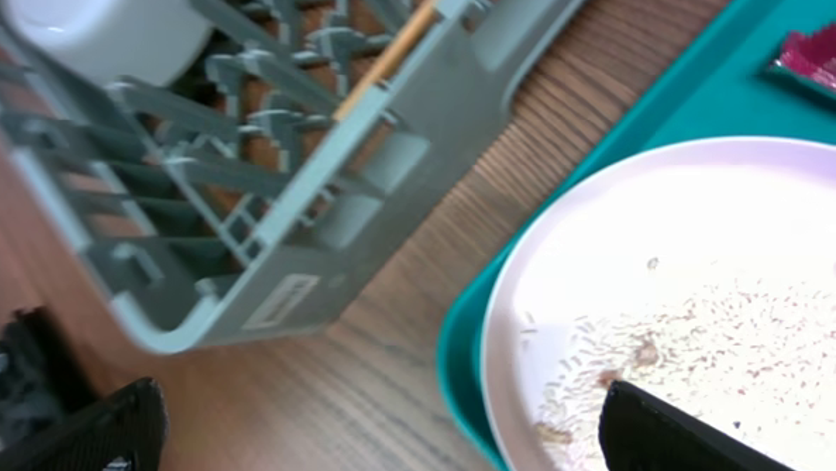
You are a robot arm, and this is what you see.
Is the teal tray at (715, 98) beyond where the jaws end up after a 20 centimetres advance along their pointing direction? (Y/N)
N.
How long is a straight line from the fingertips to the white plate at (721, 196)? Tell me briefly.
The fingertips are 17.1 centimetres from the white plate at (721, 196).
L/R offset to the teal tray from the tips? Tell me briefly.
Probably 14.5 centimetres right.
